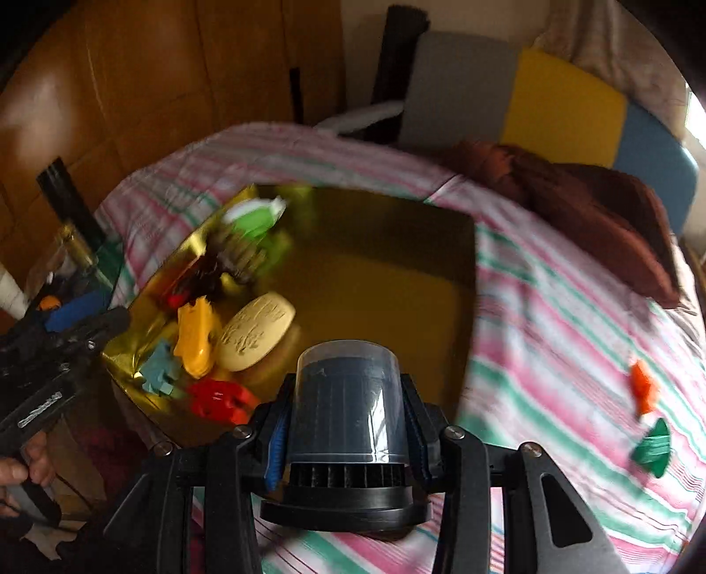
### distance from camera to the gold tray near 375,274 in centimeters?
26.4

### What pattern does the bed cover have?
It has pink, green and white stripes.

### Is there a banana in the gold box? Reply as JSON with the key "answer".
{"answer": "no"}

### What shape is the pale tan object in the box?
It is a rounded oval.

